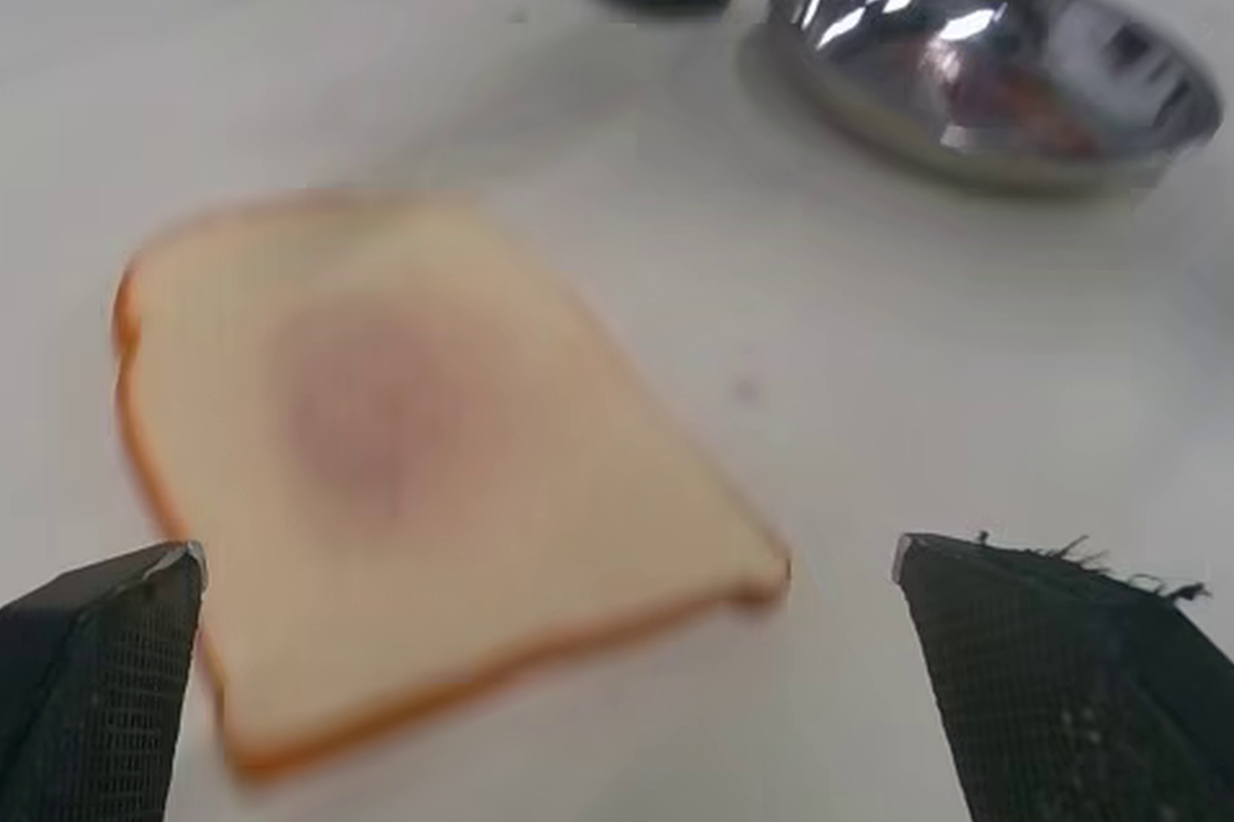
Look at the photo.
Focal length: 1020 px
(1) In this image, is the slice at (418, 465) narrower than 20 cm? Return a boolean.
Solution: True
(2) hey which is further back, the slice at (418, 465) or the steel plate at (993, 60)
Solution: steel plate
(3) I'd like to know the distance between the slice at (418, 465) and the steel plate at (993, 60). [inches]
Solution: 11.2
